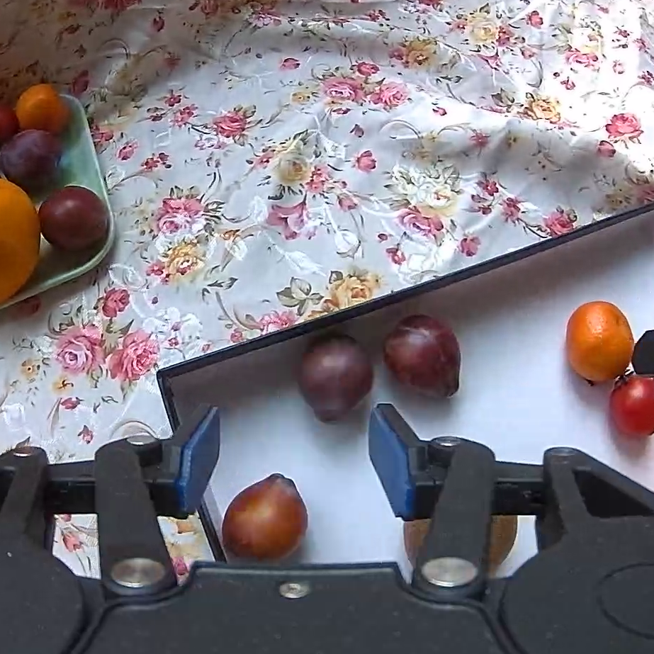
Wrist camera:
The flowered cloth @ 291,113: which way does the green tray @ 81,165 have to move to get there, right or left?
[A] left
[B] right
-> B
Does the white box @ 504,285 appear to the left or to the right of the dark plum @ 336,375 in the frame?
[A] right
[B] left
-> A
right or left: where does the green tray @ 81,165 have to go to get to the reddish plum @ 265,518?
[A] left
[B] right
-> B
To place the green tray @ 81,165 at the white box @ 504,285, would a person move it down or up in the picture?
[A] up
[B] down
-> B
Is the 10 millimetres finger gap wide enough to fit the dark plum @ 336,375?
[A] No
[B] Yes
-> A
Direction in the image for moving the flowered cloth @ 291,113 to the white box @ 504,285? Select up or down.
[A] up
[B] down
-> B
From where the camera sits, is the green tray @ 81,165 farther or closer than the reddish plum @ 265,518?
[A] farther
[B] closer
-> A
